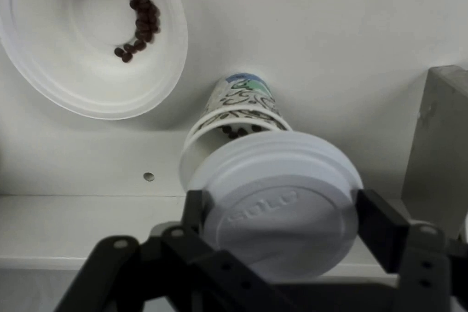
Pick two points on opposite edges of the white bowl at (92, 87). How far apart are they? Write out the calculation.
Physical size: about 14.8 cm
Edges: (9, 57), (185, 57)
Size in the image = 185 - 9 = 176 px
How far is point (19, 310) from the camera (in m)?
0.350
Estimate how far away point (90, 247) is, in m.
0.374
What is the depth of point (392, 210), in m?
0.138
